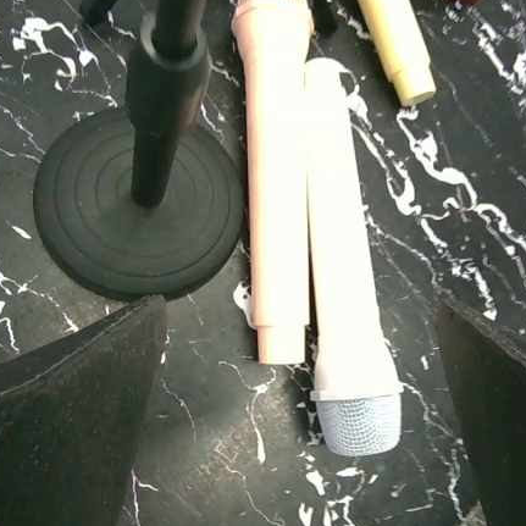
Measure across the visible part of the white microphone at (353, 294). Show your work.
Real size ≈ 20.2 cm
Edge pixels: (348, 110), (358, 455)
Apparent size = √((358 − 348)² + (455 − 110)²) = 345 px
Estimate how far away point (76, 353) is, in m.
0.096
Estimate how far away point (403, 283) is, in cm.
31.5
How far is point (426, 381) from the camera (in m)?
0.305
